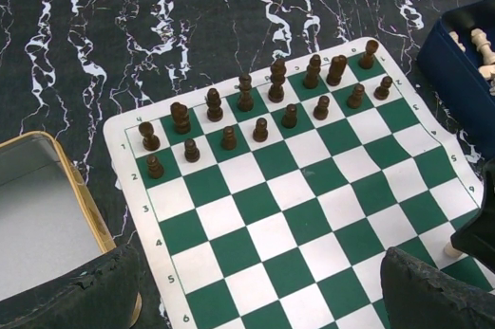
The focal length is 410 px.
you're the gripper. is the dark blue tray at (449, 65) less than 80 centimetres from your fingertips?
yes
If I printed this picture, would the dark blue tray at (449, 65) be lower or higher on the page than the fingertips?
higher
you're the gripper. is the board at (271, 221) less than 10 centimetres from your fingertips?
no
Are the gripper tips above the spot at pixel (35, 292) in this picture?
yes
